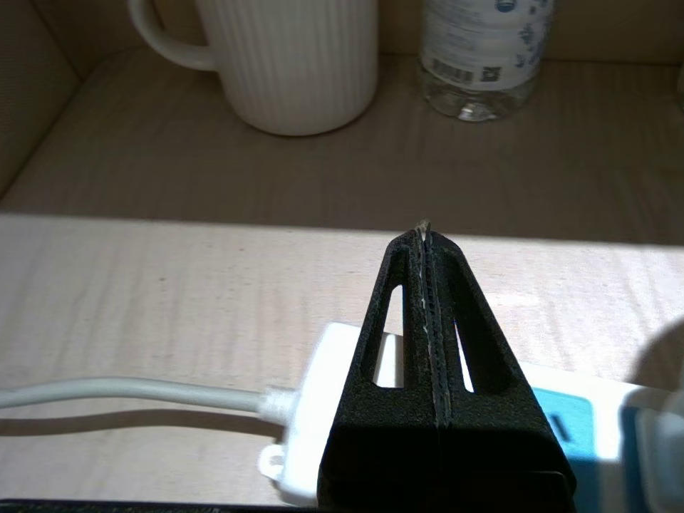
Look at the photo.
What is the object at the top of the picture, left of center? It is a white mug with vertical ridges and a handle.
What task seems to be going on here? The gripper seems to be positioned over a white power strip, perhaps to do something with it or a plug in it.
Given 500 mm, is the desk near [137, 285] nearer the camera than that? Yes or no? Yes.
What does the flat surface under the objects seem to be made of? Wood or wood-look board
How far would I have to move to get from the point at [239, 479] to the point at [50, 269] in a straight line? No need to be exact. Approximately 134 mm.
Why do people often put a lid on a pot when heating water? A lid keeps the heat in, so the water boils sooner.
